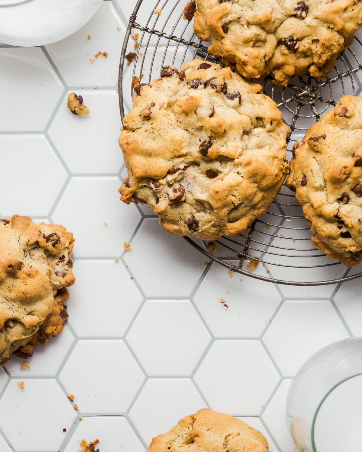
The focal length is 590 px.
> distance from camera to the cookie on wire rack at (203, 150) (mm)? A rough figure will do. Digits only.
346
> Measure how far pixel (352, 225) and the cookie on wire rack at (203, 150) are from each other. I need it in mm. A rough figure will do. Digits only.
97
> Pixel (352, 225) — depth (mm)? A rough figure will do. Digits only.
342
